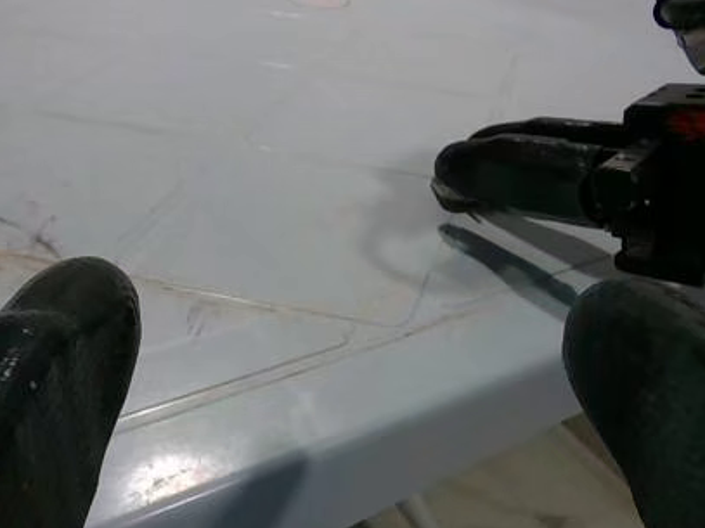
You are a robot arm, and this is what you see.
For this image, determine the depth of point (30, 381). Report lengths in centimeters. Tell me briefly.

Measured from the camera, point (30, 381) is 6.7 centimeters away.

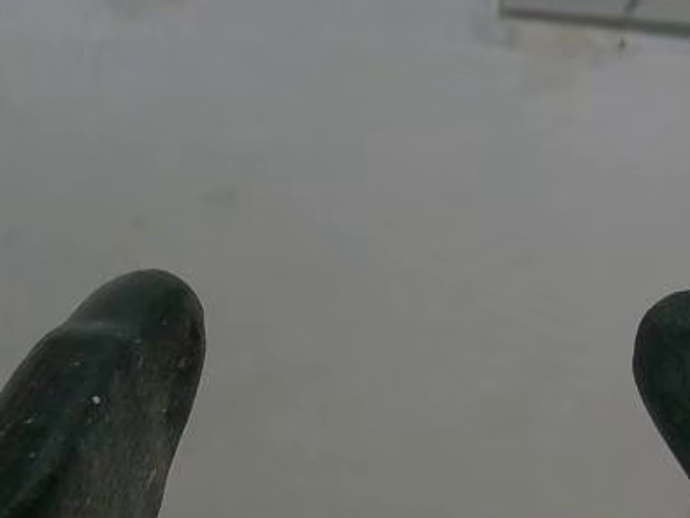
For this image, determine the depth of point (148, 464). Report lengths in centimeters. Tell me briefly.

Measured from the camera, point (148, 464) is 8.4 centimeters away.

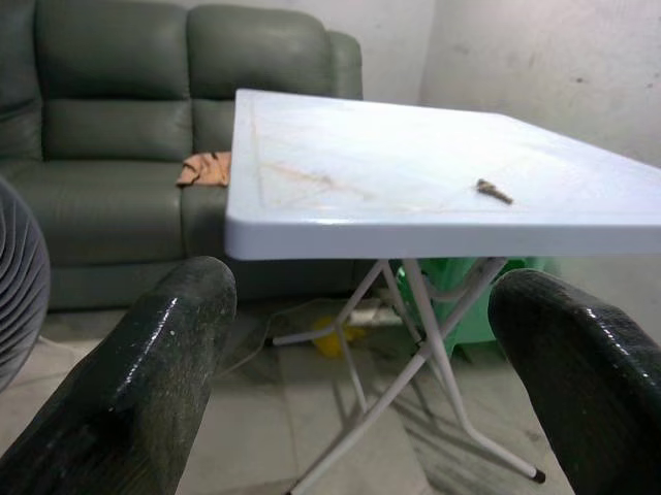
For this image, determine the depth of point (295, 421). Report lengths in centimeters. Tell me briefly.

Measured from the camera, point (295, 421) is 102.6 centimeters away.

